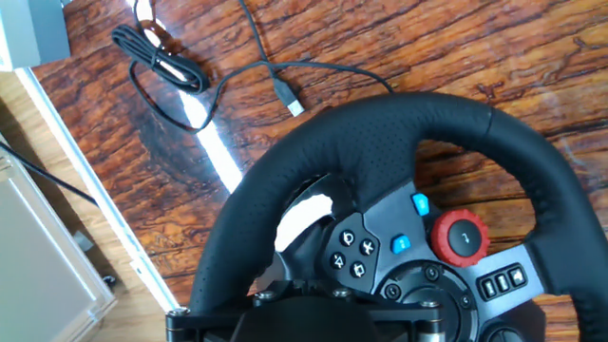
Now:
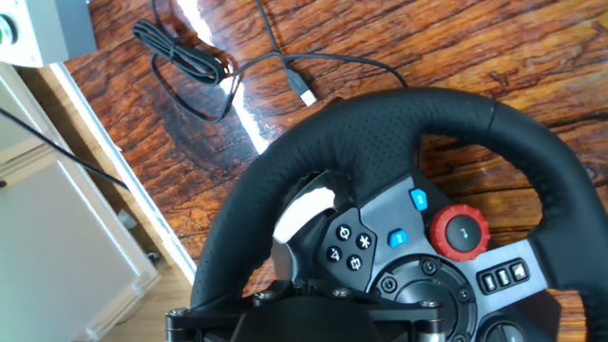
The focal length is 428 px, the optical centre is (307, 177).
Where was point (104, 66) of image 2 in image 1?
[78, 73]
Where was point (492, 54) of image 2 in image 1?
[479, 67]
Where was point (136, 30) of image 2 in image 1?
[115, 36]
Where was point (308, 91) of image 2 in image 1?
[295, 101]
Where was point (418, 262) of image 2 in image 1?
[421, 268]
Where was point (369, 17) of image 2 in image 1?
[359, 28]
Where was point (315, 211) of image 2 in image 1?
[313, 218]
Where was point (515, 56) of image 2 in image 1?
[501, 69]
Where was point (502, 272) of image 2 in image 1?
[501, 277]
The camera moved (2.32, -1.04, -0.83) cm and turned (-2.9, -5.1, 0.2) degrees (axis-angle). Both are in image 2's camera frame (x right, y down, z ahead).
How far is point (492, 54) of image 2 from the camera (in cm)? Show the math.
Same point in image 1: (479, 67)
Lens distortion: small
With the camera's turn undone = (479, 67) rotated by (2.9, 5.1, -0.2) degrees = (528, 38)
Shift in x = 528 - 492 = 36 px
Pixels from centre = 528 - 307 = 221 px
Depth = (focal length × move right - pixels from centre × move ahead) / shift = (428 × 2.32 - 221 × (-0.83)) / 36 = (992.96 - (-183.43)) / 36 = 1176.39 / 36 = 32.7 cm
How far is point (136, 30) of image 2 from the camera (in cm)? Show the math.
Same point in image 1: (115, 36)
Lens distortion: small
With the camera's turn undone = (115, 36) rotated by (2.9, 5.1, -0.2) degrees = (156, 18)
Shift in x = 156 - 136 = 20 px
Pixels from centre = 156 - 307 = -151 px
Depth = (focal length × move right - pixels from centre × move ahead) / shift = (428 × 2.32 - (-151) × (-0.83)) / 20 = (992.96 - 125.33) / 20 = 867.63 / 20 = 43.4 cm
